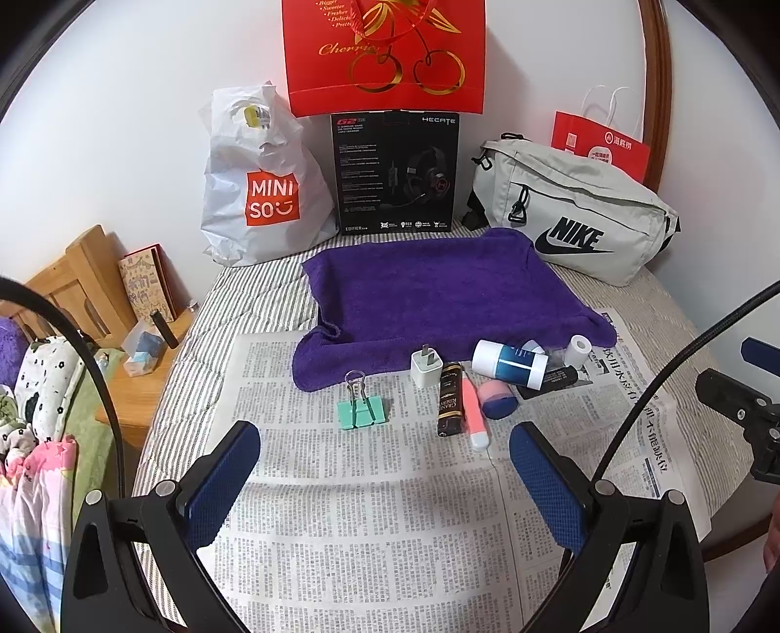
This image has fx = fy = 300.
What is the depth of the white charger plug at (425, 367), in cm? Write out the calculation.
Physical span ≈ 3.9 cm
Edge pixels: (417, 351), (435, 385)
Span in pixels = sqrt((435 - 417)^2 + (385 - 351)^2) = 38 px
Distance from the camera = focal length * physical span / span in pixels = 300 * 3.9 / 38 = 30.8 cm
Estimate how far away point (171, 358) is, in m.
0.569
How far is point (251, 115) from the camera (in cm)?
28.0
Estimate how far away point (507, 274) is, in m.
0.432
